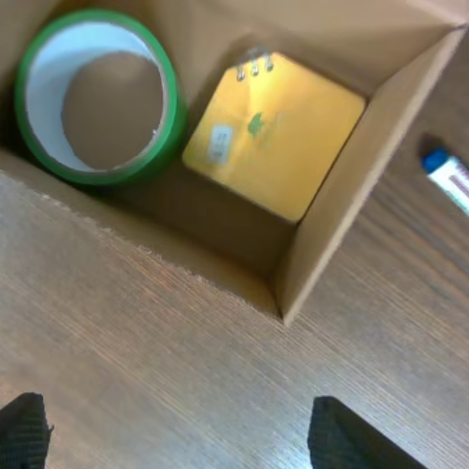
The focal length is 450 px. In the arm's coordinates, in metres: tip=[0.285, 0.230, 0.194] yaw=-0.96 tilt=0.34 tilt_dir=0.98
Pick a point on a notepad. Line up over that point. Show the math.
Notepad: at (281, 117)
Spot straight below the gripper: (221, 267)
Error right in the picture: about 0.034 m
Error up in the picture: about 0.091 m
Picture right, in the arm's axes = (cos(yaw), sin(yaw)) = (cos(-0.96), sin(-0.96)) = (0.574, -0.819)
Picture up, in the arm's axes = (-sin(yaw), cos(yaw)) = (0.819, 0.574)
Move = error right * picture right + error up * picture up = 0.034 * (0.574, -0.819) + 0.091 * (0.819, 0.574) = (0.094, 0.024) m
New position = tip + move = (0.285, 0.230) + (0.094, 0.024) = (0.379, 0.254) m
Distance to move = sqrt(0.094^2 + 0.024^2) = 0.097 m
Lined up before moving (within 0.02 m)? 0.097 >= 0.02, so no
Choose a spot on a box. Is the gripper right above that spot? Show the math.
Box: at (380, 43)
Spot straight below the gripper: (221, 267)
Error right in the picture: about 0.075 m
Error up in the picture: about 0.116 m
Picture right, in the arm's axes = (cos(yaw), sin(yaw)) = (cos(-0.96), sin(-0.96)) = (0.574, -0.819)
Picture up, in the arm's axes = (-sin(yaw), cos(yaw)) = (0.819, 0.574)
Move = error right * picture right + error up * picture up = 0.075 * (0.574, -0.819) + 0.116 * (0.819, 0.574) = (0.138, 0.005) m
New position = tip + move = (0.285, 0.230) + (0.138, 0.005) = (0.423, 0.235) m
Distance to move = sqrt(0.138^2 + 0.005^2) = 0.138 m
Lined up (within 0.02 m)? 0.138 >= 0.02, so no
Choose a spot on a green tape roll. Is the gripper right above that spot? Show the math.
Green tape roll: at (92, 34)
Spot straight below the gripper: (221, 267)
Error right in the picture: about -0.072 m
Error up in the picture: about 0.137 m
Picture right, in the arm's axes = (cos(yaw), sin(yaw)) = (cos(-0.96), sin(-0.96)) = (0.574, -0.819)
Picture up, in the arm's axes = (-sin(yaw), cos(yaw)) = (0.819, 0.574)
Move = error right * picture right + error up * picture up = -0.072 * (0.574, -0.819) + 0.137 * (0.819, 0.574) = (0.071, 0.138) m
New position = tip + move = (0.285, 0.230) + (0.071, 0.138) = (0.356, 0.368) m
Distance to move = sqrt(0.071^2 + 0.138^2) = 0.155 m
Lined up (within 0.02 m)? 0.155 >= 0.02, so no
